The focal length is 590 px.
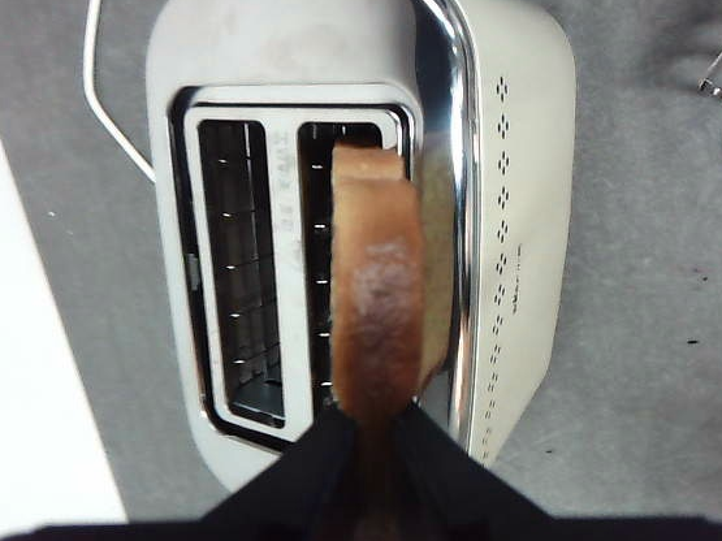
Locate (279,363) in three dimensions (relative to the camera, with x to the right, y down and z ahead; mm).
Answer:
(-44, 50, 313)

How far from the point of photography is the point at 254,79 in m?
0.23

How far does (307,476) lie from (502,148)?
166 millimetres

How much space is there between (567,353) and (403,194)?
1.019 ft

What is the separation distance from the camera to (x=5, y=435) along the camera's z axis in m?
0.61

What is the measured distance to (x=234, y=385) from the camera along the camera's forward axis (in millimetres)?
293

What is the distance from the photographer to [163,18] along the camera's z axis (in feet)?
0.81

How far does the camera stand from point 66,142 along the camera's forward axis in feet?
1.91

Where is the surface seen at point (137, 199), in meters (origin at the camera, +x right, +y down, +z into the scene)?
(-0.206, -0.065, 0.554)

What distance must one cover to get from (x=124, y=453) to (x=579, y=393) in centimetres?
54.6

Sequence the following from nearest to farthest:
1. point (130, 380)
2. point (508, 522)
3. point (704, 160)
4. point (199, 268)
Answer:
point (508, 522), point (199, 268), point (704, 160), point (130, 380)

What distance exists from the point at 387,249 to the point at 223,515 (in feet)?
0.16

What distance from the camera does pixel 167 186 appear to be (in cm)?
27.1

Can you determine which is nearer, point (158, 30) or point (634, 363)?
point (158, 30)

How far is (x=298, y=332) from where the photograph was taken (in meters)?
0.25

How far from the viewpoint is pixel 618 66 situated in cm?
32.4

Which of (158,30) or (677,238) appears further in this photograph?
(677,238)

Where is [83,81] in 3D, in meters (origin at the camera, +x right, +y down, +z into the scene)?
(-0.248, -0.169, 0.542)

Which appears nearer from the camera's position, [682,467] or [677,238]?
[677,238]

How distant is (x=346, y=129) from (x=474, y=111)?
1.93 inches

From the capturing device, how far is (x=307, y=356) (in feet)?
0.83

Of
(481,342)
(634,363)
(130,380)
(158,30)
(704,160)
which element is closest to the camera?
(481,342)

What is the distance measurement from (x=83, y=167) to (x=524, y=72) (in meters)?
0.47
